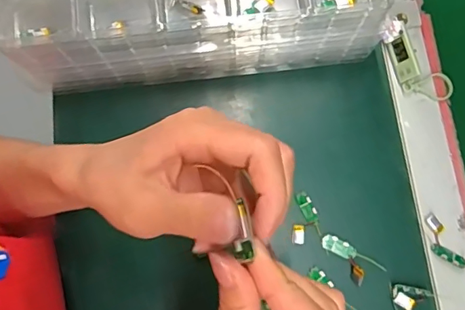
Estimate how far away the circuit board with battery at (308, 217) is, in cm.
40.3
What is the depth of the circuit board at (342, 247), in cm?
39.7
